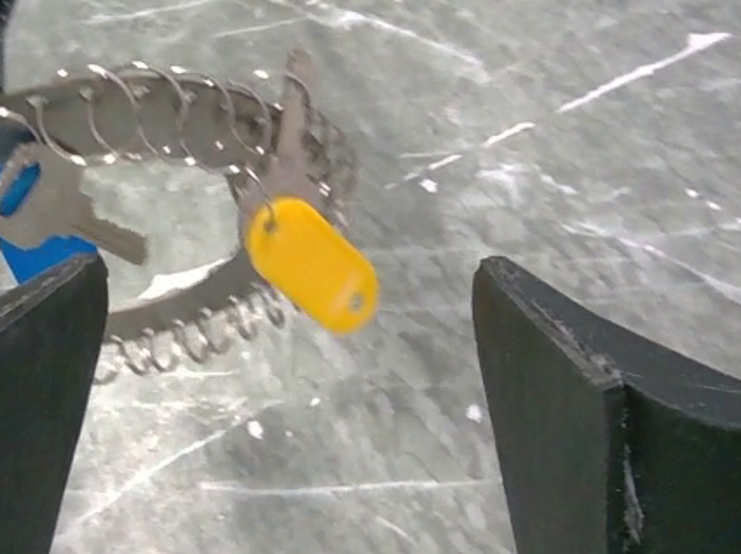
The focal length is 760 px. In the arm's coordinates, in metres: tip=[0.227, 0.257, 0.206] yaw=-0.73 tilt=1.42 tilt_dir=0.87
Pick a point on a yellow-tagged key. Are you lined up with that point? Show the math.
Yellow-tagged key: pixel (307, 260)
Where the gripper would land if it went straight down: (319, 329)
Error right in the image ≈ -0.001 m
Error up in the image ≈ 0.013 m
Image right, in the arm's axes = (cos(yaw), sin(yaw)) = (cos(-0.73), sin(-0.73)) = (0.745, -0.667)
Image up, in the arm's axes = (-sin(yaw), cos(yaw)) = (0.667, 0.745)
Move = error right * image right + error up * image up = -0.001 * (0.745, -0.667) + 0.013 * (0.667, 0.745) = (0.008, 0.010) m
New position = tip + move = (0.227, 0.257) + (0.008, 0.010) = (0.235, 0.267) m
Length of the move = sqrt(0.008^2 + 0.010^2) = 0.013 m
Lined up (within 0.02 m)? 0.013 < 0.02, so yes
